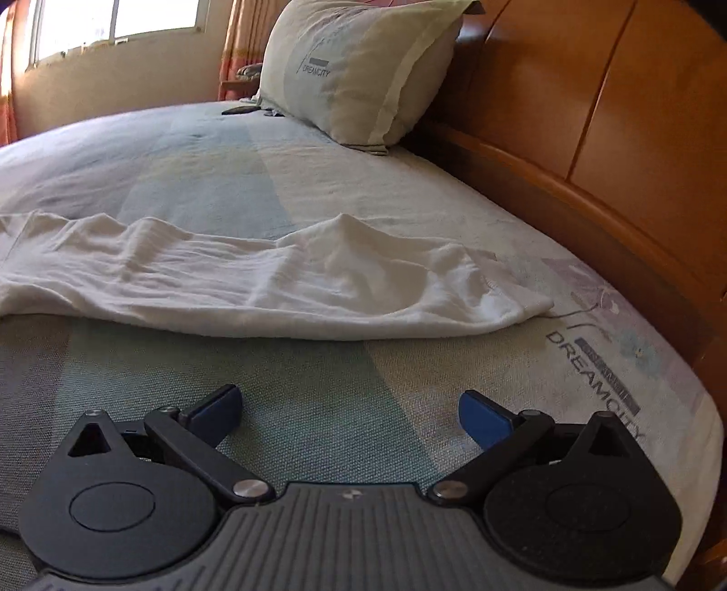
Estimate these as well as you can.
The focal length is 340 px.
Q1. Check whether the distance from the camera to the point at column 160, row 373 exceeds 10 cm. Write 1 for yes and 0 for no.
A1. 1

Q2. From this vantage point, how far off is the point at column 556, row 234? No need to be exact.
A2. 38 cm

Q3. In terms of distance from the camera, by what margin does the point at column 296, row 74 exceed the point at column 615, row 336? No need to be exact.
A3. 37 cm

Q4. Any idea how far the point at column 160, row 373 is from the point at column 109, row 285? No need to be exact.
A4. 9 cm

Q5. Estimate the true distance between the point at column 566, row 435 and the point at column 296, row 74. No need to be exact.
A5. 75 cm

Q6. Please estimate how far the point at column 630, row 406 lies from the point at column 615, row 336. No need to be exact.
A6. 7 cm

